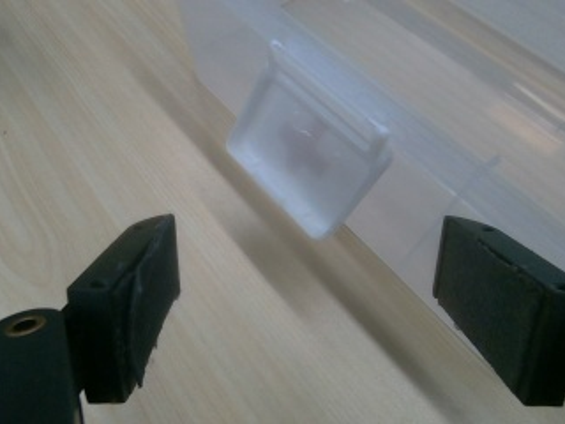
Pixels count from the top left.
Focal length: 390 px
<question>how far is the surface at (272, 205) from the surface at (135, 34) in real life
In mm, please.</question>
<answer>186</answer>
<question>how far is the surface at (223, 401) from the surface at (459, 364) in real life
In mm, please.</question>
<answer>118</answer>
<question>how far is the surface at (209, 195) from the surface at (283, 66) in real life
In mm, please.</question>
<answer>104</answer>
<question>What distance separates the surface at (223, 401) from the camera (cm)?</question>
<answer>18.1</answer>
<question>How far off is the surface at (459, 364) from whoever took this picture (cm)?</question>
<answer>19.2</answer>
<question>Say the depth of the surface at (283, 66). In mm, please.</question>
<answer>151</answer>
